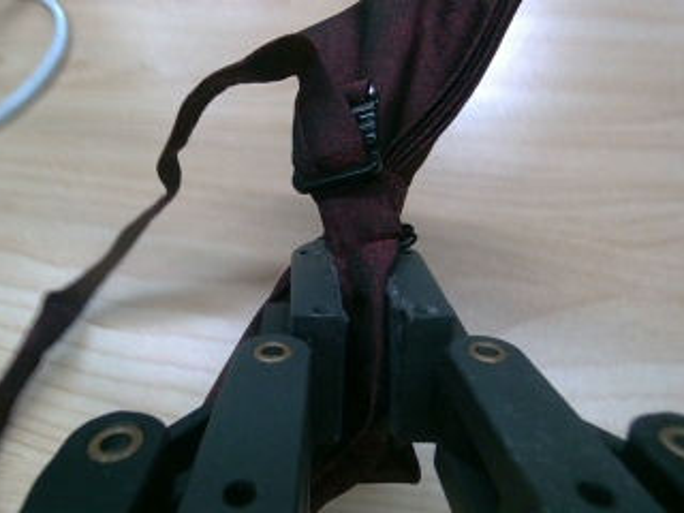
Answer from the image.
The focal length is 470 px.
Operator: What distance is there between the limp strap @ <78, 289> and the spot at <629, 362>? (in cm) Digits only.
Robot: 19.3
Operator: From where this photo was taken, how far away is the limp strap @ <78, 289>? (in cm) Digits only.
Robot: 17.0
Operator: depth of the spot at <20, 129>
(in cm) Digits only.
Robot: 21.0
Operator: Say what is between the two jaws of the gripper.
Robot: Dark maroon fabric
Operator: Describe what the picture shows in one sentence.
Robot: A dark gripper holds a folded dark maroon fabric item with a thin strap and a black buckle above a light wood-grained surface.
Operator: Work out which of the spot at <103, 88> and the spot at <629, 362> is closer to the camera.
Robot: spot at <629, 362>
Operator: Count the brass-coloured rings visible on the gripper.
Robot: Four
